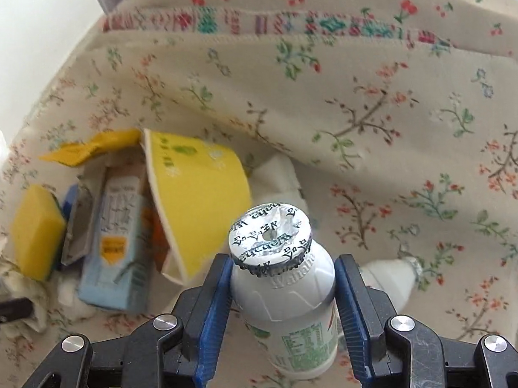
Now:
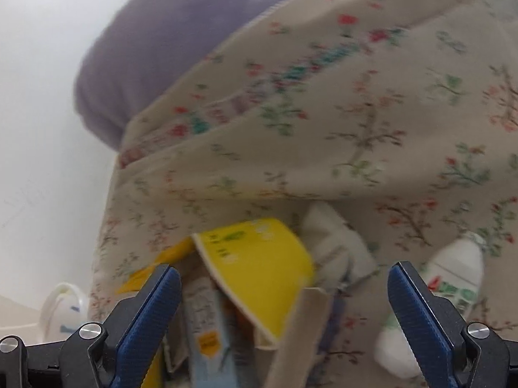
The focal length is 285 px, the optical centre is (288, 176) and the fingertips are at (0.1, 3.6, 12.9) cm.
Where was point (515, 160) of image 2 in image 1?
[484, 216]
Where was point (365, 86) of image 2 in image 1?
[390, 74]
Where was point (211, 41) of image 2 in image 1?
out of view
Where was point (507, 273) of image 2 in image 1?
[425, 310]
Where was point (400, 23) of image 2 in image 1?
[452, 39]
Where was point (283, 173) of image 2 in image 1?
[265, 112]
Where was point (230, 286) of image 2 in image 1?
[162, 200]
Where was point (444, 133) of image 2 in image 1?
[435, 157]
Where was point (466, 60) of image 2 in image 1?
[488, 106]
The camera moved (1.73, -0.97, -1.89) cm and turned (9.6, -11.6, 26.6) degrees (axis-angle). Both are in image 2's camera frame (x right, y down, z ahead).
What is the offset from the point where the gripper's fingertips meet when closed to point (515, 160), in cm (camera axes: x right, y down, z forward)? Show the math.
In image 1: (484, 216)
Lens distortion: too large to triangulate
Depth ≈ 17.8 cm
Right of the camera ≈ 18.5 cm
Down from the camera ≈ -1.3 cm
From the fingertips = (right, down, depth) − fingertips = (18.5, -1.3, 17.8) − (0.1, 3.6, 12.9) = (18.4, -4.9, 4.9) cm
Between the fingers? no
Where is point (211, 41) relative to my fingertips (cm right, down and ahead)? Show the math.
In image 1: out of view, so can't triangulate
Depth ≈ 21.8 cm
Right of the camera ≈ -6.6 cm
Down from the camera ≈ -11.6 cm
From the fingertips = (right, down, depth) − fingertips = (-6.6, -11.6, 21.8) − (0.1, 3.6, 12.9) = (-6.7, -15.2, 8.9) cm
Between the fingers? no
